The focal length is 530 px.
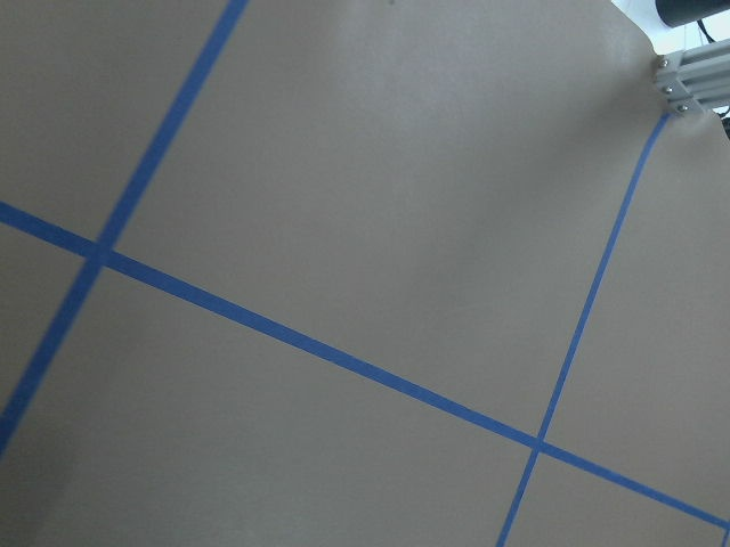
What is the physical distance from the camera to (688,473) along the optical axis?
0.612 metres

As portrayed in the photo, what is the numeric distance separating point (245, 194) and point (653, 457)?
0.521m

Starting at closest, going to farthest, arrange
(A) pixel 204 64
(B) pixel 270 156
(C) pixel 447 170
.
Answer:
(A) pixel 204 64, (B) pixel 270 156, (C) pixel 447 170

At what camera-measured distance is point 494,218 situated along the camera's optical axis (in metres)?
0.442

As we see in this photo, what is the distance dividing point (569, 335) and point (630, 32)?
29.4 cm

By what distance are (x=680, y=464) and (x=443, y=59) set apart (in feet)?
1.722

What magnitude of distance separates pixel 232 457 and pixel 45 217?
7.31 inches

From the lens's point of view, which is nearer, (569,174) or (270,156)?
(270,156)

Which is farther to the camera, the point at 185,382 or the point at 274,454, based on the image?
the point at 274,454

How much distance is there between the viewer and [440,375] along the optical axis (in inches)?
16.84

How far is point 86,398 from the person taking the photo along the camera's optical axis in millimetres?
305

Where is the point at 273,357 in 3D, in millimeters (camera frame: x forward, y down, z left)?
(358, 55, 62)

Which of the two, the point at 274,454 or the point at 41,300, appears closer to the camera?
the point at 41,300

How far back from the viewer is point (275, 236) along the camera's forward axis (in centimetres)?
35.2

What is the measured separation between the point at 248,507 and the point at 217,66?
288mm

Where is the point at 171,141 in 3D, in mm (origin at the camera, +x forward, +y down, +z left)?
(317, -80, 116)

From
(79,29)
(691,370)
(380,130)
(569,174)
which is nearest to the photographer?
(79,29)

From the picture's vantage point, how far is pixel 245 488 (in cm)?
35.5

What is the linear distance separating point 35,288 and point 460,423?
32.2cm

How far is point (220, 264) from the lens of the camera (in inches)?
13.24

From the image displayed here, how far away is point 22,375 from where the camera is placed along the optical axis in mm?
289

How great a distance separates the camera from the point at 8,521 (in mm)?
291

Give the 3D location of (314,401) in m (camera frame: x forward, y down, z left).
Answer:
(0.375, 0.089, 0.036)
